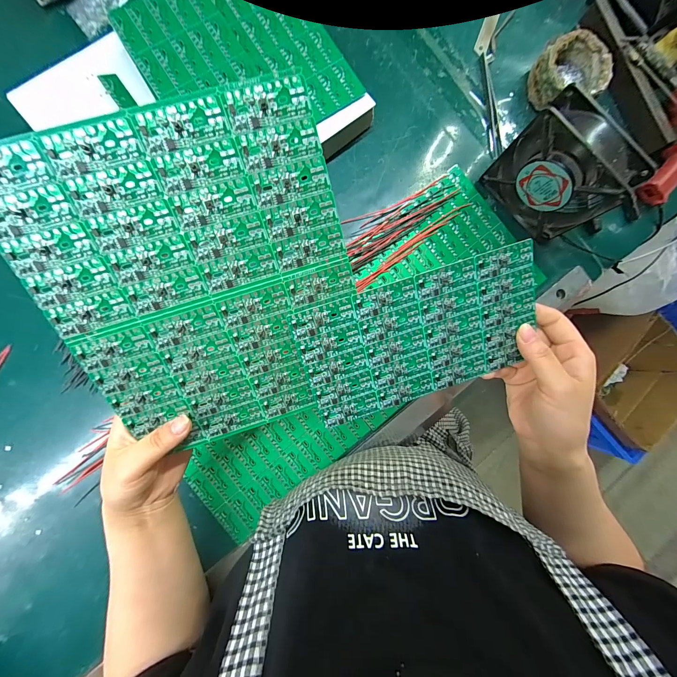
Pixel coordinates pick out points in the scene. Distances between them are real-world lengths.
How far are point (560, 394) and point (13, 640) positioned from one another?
0.594m

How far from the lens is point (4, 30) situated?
52.0 centimetres

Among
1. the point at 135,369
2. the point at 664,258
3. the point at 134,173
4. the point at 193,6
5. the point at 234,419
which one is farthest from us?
the point at 664,258

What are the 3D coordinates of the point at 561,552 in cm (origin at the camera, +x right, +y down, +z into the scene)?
(16.4, 15.7, 21.7)

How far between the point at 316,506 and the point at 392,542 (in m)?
0.063

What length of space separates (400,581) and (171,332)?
22.7 cm

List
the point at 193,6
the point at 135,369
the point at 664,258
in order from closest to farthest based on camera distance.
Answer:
the point at 135,369 → the point at 193,6 → the point at 664,258

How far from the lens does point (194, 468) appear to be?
0.339m

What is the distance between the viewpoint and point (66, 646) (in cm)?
32.2

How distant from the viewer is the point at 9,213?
161mm

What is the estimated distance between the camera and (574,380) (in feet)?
0.747

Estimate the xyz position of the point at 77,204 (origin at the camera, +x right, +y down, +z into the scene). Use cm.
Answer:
(-14.5, -7.5, 16.5)

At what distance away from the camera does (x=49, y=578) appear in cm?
32.1

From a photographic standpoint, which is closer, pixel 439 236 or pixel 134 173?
pixel 134 173

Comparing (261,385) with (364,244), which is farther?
(364,244)

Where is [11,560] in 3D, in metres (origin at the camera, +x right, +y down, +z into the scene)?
(-0.352, 0.239, 0.318)

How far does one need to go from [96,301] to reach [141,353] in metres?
0.041

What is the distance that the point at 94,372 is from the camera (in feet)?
0.654

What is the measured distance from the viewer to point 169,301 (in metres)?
0.193

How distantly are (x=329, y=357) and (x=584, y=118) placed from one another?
344mm

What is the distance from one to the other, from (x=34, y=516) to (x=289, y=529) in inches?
12.38

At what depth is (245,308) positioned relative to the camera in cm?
20.4
